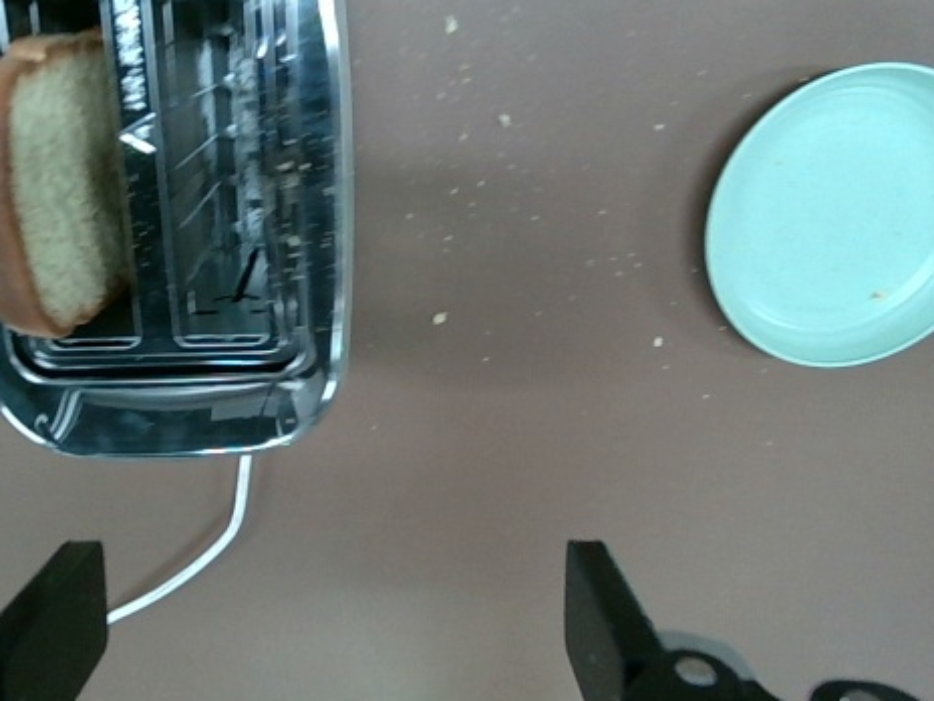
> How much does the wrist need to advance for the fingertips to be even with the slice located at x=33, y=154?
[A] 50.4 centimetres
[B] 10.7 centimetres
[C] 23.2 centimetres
[B] 10.7 centimetres
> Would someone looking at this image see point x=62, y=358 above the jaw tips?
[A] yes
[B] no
[A] yes
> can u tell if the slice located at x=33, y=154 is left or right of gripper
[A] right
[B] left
[B] left
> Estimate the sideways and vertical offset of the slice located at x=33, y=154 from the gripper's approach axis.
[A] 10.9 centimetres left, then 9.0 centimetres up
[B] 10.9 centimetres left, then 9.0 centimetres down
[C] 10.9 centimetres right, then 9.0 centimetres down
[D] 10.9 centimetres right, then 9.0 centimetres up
[A] 10.9 centimetres left, then 9.0 centimetres up
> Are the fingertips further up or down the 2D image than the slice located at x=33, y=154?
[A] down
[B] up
[A] down
